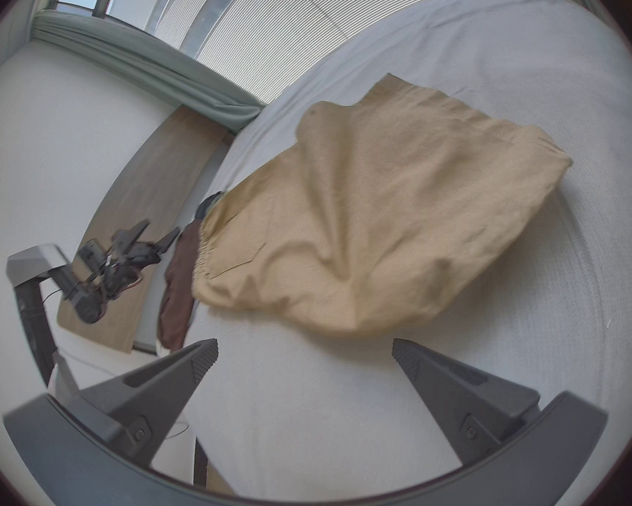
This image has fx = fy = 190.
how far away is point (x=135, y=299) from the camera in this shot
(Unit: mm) I'd estimate 620 mm.
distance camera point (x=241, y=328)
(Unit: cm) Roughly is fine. It's roughly 22 cm from the lens.
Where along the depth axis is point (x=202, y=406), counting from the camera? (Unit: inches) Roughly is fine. Looks like 8 in.
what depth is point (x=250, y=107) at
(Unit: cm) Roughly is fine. Looks like 95 cm.
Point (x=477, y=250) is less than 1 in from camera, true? Nope.
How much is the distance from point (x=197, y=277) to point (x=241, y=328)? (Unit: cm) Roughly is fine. They're about 15 cm apart.
